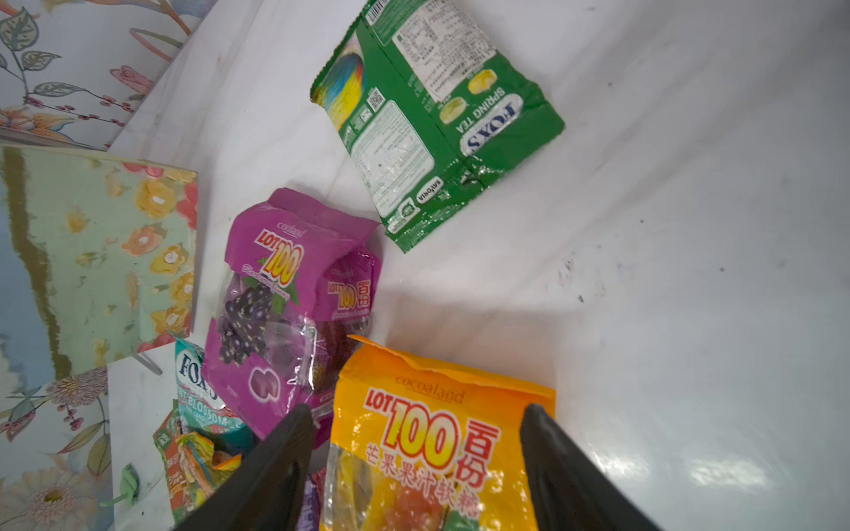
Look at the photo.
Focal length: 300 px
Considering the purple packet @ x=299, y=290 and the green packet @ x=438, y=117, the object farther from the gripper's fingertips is the green packet.
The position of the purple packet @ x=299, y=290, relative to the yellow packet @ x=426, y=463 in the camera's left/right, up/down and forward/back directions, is 9 centimetres to the left, 8 centimetres up and 5 centimetres forward.
